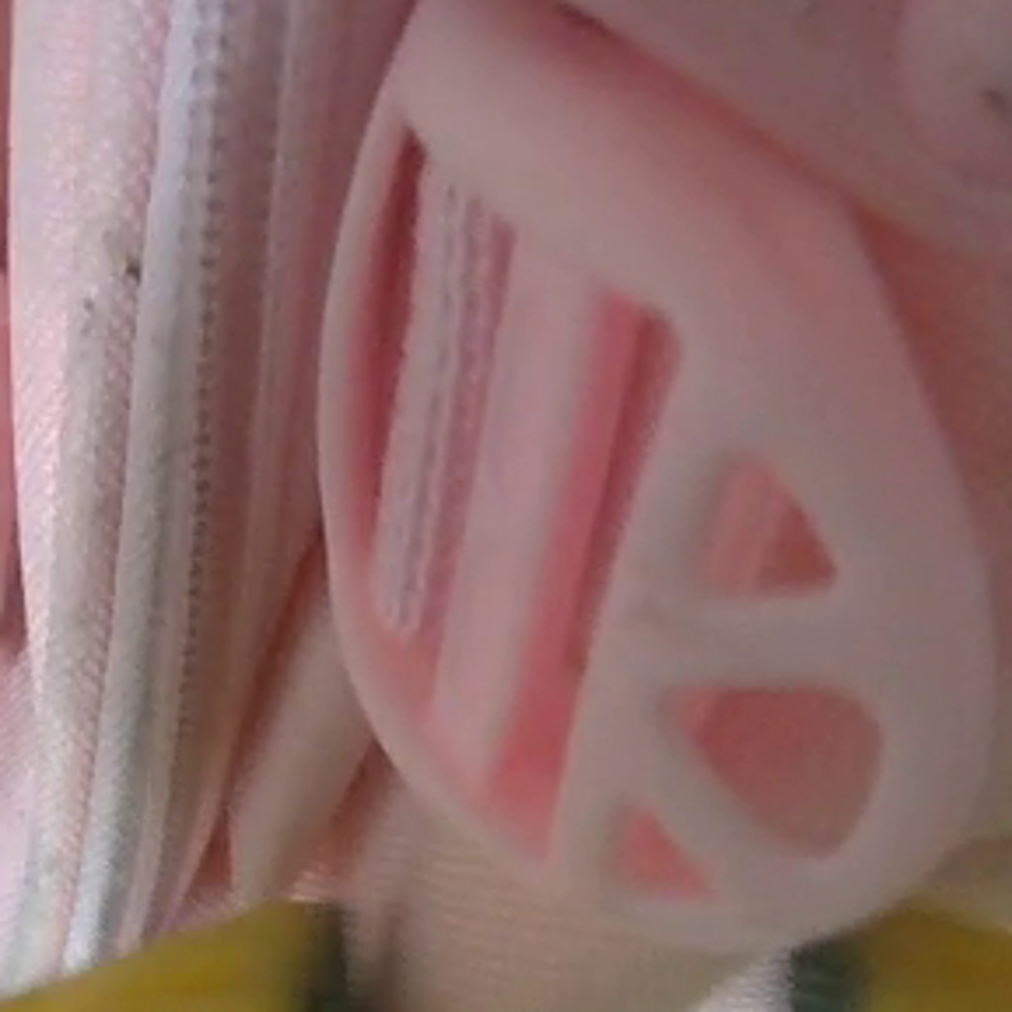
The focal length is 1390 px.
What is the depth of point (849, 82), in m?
0.063
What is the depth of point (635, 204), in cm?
6.6
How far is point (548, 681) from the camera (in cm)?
7.6
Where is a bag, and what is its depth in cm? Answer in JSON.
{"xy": [600, 299], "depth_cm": 6.8}
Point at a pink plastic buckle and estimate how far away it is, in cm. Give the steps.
Position in the image: (695, 688)
Opposite edges: (658, 71), (658, 929)
Size in pixels = 929 − 71 = 858 px
Physical size ≈ 4.5 cm
Depth = focal length × physical size ÷ size in pixels = 1390 × 4.5 ÷ 858 = 7.3 cm
